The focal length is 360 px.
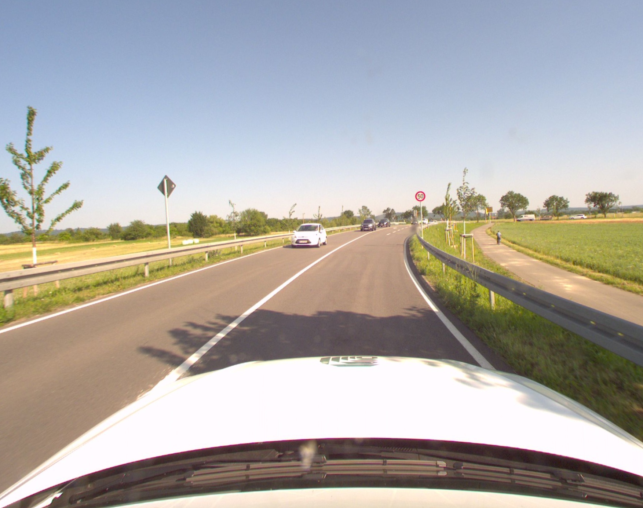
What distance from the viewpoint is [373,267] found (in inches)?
461

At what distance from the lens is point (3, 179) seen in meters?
9.72

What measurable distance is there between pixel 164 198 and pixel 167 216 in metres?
0.65

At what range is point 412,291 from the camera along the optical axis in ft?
25.3

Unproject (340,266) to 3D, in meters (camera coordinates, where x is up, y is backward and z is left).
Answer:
(-0.41, -12.04, -0.68)

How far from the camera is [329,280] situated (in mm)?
9307

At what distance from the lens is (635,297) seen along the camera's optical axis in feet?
42.0

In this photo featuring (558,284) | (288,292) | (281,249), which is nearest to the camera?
(288,292)

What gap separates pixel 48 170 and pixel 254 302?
7564 millimetres

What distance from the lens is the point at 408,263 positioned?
12.5 metres

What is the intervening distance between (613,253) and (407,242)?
1354 cm

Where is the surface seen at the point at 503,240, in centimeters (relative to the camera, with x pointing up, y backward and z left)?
(175, -4569, -2425)

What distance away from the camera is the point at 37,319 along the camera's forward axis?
6.16 m

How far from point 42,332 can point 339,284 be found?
5532 mm

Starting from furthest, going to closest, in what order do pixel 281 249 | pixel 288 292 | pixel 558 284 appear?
pixel 281 249 → pixel 558 284 → pixel 288 292

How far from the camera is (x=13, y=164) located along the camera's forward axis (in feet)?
30.8

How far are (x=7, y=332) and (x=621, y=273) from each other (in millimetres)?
21914

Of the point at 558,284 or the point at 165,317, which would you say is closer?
the point at 165,317

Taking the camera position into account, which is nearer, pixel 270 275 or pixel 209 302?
pixel 209 302

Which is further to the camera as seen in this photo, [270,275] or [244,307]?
[270,275]

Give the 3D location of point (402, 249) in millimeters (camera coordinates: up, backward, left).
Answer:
(251, -18673, -4370)

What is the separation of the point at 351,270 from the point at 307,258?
13.5 ft

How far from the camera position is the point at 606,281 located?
15.6 m
